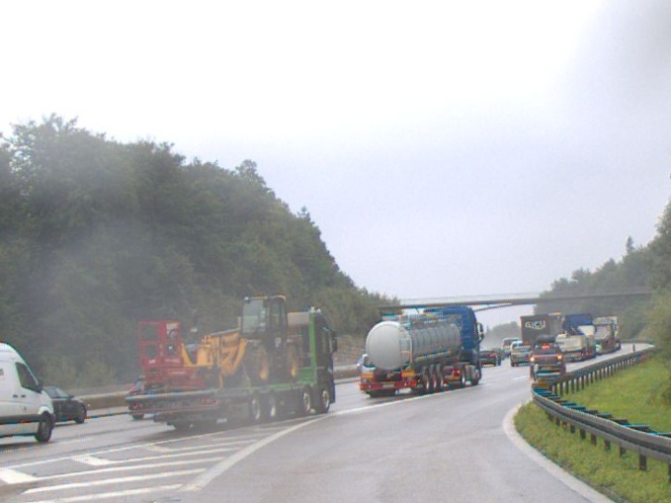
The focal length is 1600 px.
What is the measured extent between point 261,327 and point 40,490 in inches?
976

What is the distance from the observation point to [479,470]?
24.0m

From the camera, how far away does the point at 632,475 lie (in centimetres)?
2021

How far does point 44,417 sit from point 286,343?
28.4 feet

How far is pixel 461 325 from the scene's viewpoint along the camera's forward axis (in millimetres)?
75189

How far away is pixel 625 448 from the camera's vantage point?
81.2 ft

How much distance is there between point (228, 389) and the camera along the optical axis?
43755 millimetres

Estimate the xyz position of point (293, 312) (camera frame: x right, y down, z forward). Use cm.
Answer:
(-134, 188, 5123)

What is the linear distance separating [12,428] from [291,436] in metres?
8.95

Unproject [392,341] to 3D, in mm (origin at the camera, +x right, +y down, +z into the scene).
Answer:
(2391, 3545, 66117)

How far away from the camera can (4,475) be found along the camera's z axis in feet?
89.8

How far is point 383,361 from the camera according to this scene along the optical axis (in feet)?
218

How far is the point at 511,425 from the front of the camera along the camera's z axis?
1564 inches

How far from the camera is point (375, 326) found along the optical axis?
217ft

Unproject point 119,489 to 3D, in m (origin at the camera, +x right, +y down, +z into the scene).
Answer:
(-3.04, 3.20, 22.64)

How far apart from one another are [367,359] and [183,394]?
36966 millimetres
